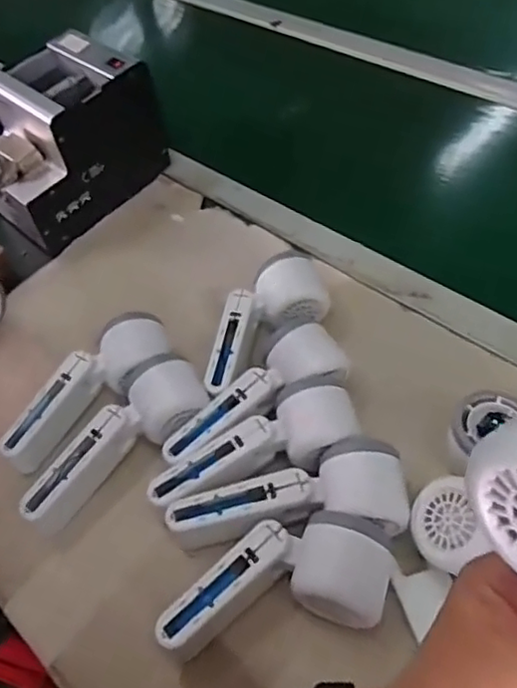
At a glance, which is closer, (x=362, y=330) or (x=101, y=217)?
(x=362, y=330)

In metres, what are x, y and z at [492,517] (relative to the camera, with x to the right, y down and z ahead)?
(0.082, 0.060, 0.226)

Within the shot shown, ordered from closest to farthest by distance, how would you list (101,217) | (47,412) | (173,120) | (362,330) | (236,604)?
(236,604), (47,412), (362,330), (101,217), (173,120)

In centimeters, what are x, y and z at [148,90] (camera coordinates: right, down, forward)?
(-11.2, -26.1, 58.7)

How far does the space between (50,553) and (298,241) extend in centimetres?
36.4

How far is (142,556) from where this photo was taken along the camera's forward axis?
0.45 metres

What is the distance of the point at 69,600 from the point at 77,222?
365mm

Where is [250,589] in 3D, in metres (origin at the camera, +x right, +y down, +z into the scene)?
(-0.007, 0.168, 0.434)

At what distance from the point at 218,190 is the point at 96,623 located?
17.38 inches

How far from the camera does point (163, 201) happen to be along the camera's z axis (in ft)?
2.18

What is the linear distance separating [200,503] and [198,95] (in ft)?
2.21

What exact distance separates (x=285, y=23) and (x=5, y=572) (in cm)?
79.7

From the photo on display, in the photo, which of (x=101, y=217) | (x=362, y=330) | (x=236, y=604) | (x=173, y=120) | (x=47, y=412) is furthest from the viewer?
(x=173, y=120)

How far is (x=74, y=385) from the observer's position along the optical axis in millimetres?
494

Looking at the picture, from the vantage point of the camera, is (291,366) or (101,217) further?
(101,217)

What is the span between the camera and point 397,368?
535 millimetres

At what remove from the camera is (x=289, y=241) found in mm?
611

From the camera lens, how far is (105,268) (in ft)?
2.03

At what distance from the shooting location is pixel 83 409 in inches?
20.35

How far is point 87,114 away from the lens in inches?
21.72

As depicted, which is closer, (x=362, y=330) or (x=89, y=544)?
(x=89, y=544)

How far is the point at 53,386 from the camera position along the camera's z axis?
0.49 metres
